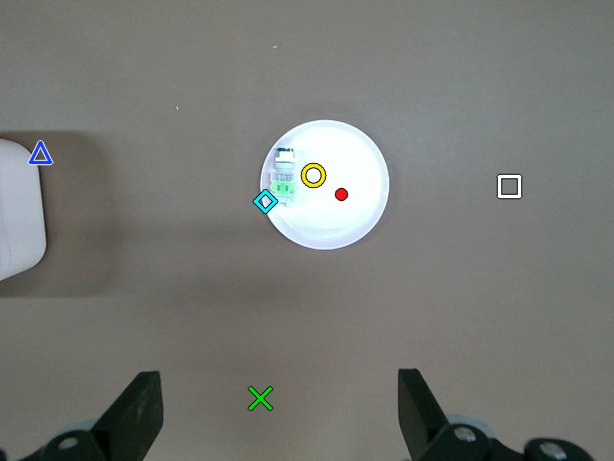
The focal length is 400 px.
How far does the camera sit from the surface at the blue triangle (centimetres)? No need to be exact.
Approx. 60 cm.
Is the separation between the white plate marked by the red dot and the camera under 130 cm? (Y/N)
Y.
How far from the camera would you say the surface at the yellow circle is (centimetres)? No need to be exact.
Approx. 59 cm.
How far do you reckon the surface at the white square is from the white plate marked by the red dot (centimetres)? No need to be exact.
Approx. 25 cm.
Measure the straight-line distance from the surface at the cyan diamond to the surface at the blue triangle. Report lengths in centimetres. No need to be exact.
Approx. 35 cm.
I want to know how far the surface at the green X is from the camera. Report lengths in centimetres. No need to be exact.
Approx. 64 cm.
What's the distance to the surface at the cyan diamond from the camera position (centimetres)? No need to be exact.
Approx. 58 cm.
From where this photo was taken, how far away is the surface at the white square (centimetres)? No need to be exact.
Approx. 58 cm.
